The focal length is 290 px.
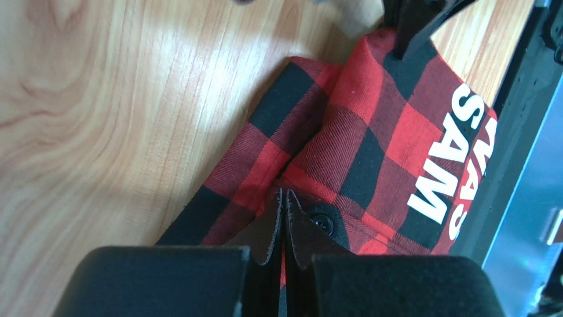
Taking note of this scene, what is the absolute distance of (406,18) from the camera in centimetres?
15.0

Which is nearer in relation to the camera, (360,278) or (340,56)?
(360,278)

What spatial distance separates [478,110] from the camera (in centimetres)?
21.3

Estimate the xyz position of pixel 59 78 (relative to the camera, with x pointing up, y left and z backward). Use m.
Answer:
(0.032, 0.088, -0.110)

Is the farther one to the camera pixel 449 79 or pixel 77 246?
pixel 449 79

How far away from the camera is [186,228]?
0.144m

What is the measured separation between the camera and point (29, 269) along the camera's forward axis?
0.397 feet

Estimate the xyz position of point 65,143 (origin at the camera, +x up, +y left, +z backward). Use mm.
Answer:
(7, 90, -116)

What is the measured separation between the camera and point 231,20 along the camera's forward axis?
0.456 feet

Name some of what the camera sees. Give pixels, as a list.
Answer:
- black button (322, 221)

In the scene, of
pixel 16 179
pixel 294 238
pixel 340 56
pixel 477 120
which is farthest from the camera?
pixel 477 120

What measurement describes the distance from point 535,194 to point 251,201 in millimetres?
520

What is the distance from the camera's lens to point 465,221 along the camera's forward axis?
1.121 ft

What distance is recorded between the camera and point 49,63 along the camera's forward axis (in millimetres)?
107

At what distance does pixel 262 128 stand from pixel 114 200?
7.9 centimetres

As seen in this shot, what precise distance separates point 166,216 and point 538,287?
0.830 meters

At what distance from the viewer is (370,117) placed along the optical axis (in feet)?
0.511

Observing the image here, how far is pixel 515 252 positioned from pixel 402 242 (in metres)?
0.434
